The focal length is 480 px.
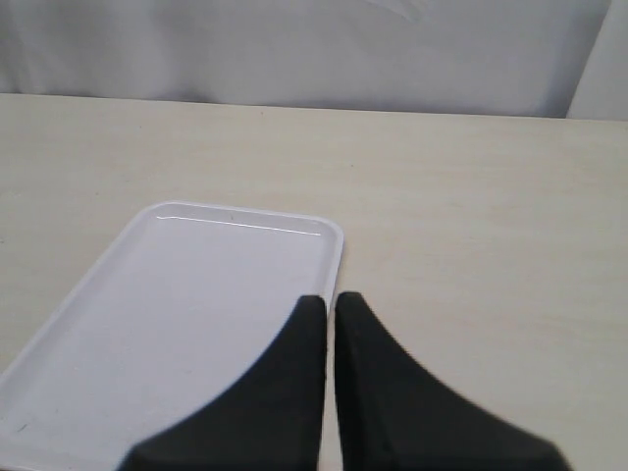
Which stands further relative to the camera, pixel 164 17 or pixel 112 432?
pixel 164 17

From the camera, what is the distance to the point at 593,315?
369 millimetres

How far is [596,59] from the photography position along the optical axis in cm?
58.8

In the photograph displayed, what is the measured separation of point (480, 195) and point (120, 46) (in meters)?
0.500

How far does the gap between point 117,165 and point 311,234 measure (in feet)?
0.815

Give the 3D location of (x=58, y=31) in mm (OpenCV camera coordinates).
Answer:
(-337, -244, 648)

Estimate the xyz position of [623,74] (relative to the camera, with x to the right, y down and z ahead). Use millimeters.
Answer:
(376, -172, 591)

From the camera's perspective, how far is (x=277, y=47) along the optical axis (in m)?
0.632

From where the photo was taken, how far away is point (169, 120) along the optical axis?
632 mm

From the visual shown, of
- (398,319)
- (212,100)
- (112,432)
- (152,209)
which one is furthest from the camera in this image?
(212,100)

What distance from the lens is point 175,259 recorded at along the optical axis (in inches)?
16.16

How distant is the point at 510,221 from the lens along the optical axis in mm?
462

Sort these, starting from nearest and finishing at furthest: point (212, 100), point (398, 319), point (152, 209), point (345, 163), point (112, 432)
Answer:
point (112, 432), point (398, 319), point (152, 209), point (345, 163), point (212, 100)

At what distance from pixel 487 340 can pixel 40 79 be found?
2.220ft

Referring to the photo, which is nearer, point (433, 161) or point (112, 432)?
point (112, 432)

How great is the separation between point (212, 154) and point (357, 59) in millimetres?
231

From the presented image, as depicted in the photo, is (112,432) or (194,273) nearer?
(112,432)

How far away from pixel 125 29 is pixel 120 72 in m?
0.058

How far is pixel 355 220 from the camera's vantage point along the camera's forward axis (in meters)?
0.461

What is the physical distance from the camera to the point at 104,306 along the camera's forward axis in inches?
14.39

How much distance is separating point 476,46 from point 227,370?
0.501 meters

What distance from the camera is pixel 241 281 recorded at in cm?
39.1

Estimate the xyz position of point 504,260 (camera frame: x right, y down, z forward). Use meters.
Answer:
(0.165, 0.038, 0.417)
